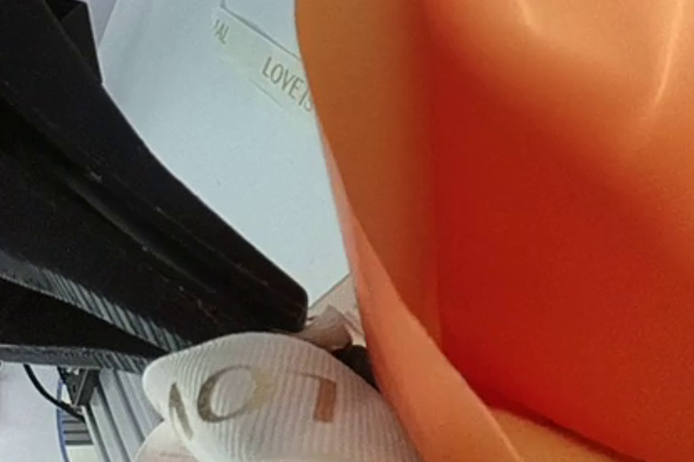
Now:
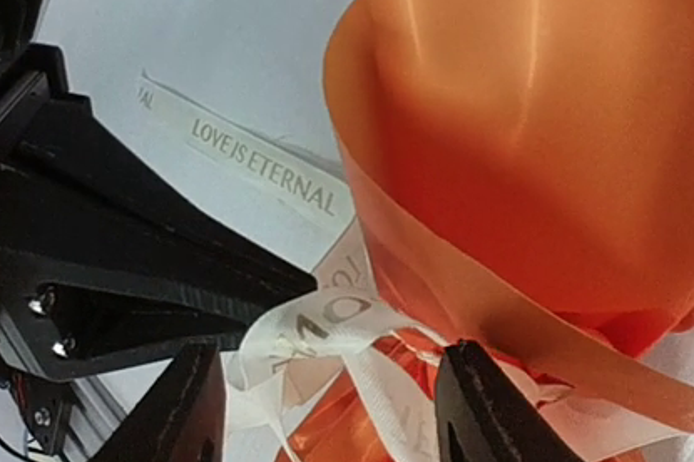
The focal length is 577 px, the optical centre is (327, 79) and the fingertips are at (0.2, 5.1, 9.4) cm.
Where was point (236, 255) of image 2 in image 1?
[183, 236]
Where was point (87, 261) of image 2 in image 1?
out of view
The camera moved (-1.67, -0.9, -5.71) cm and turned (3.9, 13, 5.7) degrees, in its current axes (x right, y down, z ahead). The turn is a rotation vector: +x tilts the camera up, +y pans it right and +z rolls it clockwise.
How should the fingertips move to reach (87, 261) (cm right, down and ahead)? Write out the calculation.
Same point in image 1: out of view, so can't triangulate
Depth ≈ 10.9 cm
Right of the camera ≈ -5.0 cm
Down from the camera ≈ 3.8 cm
Offset = (right, down, depth) - fingertips = (-5.0, 3.8, 10.9) - (0.2, 5.1, 9.4) = (-5.2, -1.3, 1.5) cm
If I closed now, would that point be between the fingertips? no
